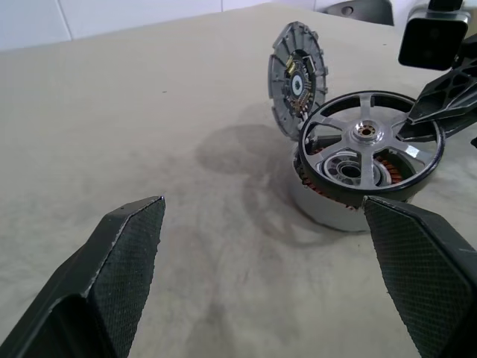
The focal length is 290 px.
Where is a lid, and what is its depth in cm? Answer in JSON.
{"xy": [297, 70], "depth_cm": 22.7}
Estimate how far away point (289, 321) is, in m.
0.156
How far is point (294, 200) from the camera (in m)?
0.226
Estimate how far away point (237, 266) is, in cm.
18.2
